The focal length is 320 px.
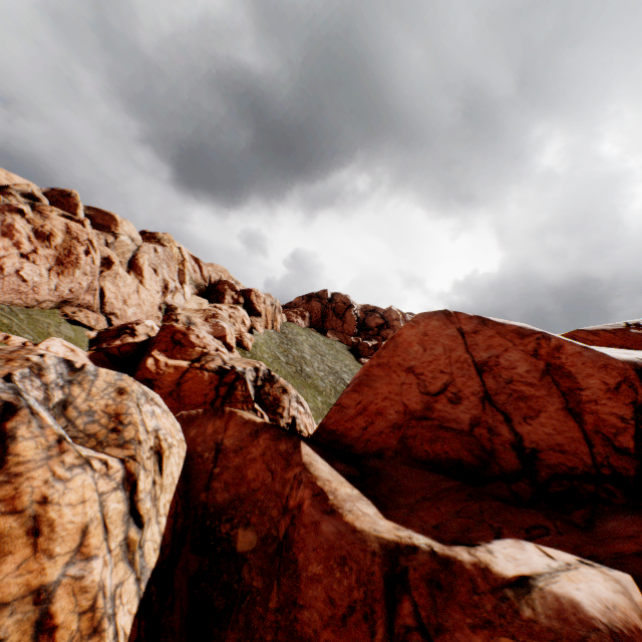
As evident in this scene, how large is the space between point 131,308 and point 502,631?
26.3 metres

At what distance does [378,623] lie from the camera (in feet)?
25.4

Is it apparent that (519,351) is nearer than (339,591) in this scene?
No

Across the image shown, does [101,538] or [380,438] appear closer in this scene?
[101,538]

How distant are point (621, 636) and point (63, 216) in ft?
102

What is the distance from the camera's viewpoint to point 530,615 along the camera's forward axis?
683 centimetres

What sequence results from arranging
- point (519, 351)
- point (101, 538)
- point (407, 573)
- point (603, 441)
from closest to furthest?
point (101, 538), point (407, 573), point (603, 441), point (519, 351)

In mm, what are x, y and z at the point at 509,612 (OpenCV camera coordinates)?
(4088, 6333, 6977)

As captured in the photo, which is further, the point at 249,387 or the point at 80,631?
the point at 249,387

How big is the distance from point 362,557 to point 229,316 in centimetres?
3642

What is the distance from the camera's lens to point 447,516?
33.9ft

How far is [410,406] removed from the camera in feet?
60.7

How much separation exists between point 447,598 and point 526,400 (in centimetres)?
1240

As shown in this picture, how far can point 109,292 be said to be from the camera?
886 inches

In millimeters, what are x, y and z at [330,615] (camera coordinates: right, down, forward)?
(240, 7423, 8094)

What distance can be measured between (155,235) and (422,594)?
42.4 m

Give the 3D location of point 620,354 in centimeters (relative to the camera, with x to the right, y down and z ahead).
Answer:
(1644, 185, 1762)

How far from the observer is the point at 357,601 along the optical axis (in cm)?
810

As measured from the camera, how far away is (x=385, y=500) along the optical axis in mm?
10992

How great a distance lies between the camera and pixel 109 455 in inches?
345

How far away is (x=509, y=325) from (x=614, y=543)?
42.0ft

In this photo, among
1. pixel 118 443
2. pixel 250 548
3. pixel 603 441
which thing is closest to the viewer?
pixel 118 443

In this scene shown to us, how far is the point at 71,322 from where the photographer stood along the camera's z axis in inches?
740
